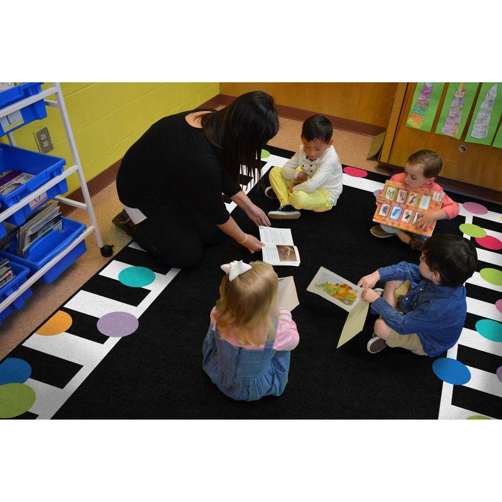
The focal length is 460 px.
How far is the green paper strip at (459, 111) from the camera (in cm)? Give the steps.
Opposite edges: (464, 82), (448, 136)
True size: about 35.7 cm
Size in pixels = sqrt((464 - 448)^2 + (136 - 82)^2) = 56 px
Distance = focal length * true size / size in pixels = 460 * 35.7 / 56 = 293.2 cm
